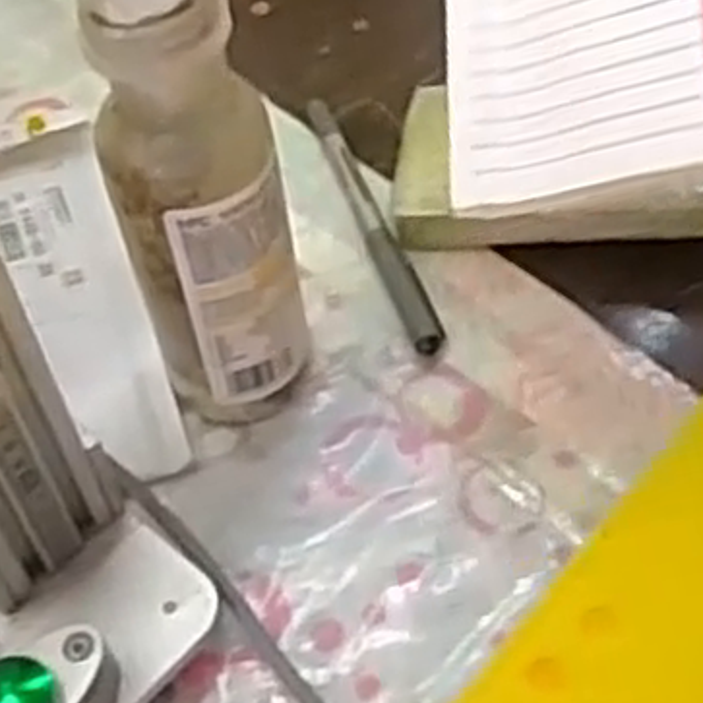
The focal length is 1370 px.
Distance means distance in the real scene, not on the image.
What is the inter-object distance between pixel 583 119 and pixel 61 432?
0.177 metres

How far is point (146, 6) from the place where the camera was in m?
0.358

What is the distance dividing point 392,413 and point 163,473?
0.083 metres

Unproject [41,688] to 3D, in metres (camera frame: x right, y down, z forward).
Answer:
(-0.087, 0.094, 0.404)

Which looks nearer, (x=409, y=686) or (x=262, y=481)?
(x=409, y=686)

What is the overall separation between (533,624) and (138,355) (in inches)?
7.07

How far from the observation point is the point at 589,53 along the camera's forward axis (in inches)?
15.36

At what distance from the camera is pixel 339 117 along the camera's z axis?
57.2 centimetres

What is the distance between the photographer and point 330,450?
1.629 ft

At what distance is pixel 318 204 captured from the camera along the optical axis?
55.8 centimetres

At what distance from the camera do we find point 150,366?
0.511 meters

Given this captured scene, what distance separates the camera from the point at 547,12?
0.398m

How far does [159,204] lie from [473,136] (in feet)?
0.308

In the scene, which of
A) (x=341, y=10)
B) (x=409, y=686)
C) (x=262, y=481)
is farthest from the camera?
(x=341, y=10)

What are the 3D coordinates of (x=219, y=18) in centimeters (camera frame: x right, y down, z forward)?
(-3.6, -9.1, 37.3)

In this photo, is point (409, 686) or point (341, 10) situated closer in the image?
point (409, 686)

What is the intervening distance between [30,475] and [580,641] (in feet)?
0.565

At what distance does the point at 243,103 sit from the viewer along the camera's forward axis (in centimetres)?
40.2

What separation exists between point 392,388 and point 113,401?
10.0 centimetres

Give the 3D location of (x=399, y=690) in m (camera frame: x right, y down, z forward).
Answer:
(0.016, 0.108, 0.448)

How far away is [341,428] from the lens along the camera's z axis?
1.641 feet

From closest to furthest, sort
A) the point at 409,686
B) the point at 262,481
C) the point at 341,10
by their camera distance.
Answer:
the point at 409,686 → the point at 262,481 → the point at 341,10
